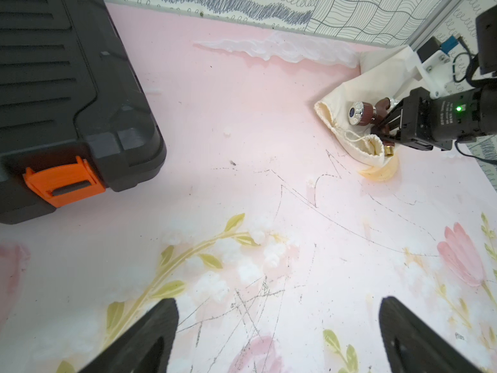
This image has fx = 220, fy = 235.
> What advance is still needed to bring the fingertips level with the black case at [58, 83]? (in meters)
0.120 m or so.
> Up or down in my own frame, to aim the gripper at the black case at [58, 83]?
The gripper should go up.
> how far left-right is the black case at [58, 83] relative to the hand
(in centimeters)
Roughly 17.0 cm to the left.
